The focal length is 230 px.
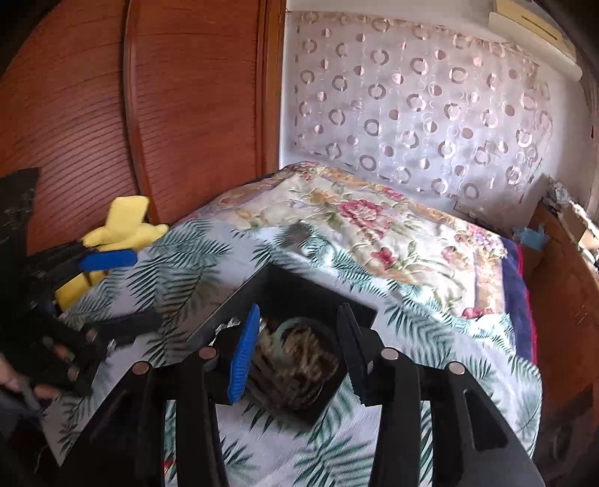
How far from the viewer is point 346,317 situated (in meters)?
0.104

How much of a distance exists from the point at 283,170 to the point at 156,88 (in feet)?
2.911

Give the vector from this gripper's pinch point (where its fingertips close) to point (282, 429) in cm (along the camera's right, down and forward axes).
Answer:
(-1.5, 12.5, 3.5)

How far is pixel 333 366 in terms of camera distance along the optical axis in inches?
7.73

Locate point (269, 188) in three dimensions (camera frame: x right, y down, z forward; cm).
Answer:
(-13.8, -30.4, 106.5)

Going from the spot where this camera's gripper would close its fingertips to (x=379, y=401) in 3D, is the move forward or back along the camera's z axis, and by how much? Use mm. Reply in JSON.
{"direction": "back", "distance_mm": 67}

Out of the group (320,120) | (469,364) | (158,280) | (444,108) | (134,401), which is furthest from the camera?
(320,120)

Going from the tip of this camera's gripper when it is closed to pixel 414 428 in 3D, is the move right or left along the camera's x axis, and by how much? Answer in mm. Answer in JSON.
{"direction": "right", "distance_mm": 31}

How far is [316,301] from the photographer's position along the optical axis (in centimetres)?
23.5

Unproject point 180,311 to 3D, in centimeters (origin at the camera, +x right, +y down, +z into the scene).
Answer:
(-15.0, 7.5, 26.0)

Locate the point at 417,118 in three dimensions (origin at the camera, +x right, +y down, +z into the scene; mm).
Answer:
(933, -1050, 1410)

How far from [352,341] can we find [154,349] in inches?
9.51

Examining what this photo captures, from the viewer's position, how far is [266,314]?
0.248 metres

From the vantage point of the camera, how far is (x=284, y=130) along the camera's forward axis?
2071 millimetres

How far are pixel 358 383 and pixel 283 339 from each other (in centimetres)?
15.0

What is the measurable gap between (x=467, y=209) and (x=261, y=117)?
1732 millimetres

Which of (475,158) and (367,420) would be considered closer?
(367,420)

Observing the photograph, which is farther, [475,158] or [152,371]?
[475,158]

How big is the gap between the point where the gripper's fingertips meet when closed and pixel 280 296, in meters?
0.131

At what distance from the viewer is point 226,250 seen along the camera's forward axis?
354 mm

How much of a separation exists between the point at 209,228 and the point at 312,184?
87.7 cm

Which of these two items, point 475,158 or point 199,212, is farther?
point 475,158

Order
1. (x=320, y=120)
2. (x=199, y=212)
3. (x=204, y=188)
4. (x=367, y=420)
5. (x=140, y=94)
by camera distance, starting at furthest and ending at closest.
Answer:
(x=320, y=120) → (x=204, y=188) → (x=199, y=212) → (x=140, y=94) → (x=367, y=420)

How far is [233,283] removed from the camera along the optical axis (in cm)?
30.2

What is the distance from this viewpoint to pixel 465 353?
0.214 metres

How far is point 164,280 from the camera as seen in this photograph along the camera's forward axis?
11.72 inches

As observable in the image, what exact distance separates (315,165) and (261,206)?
59.2cm
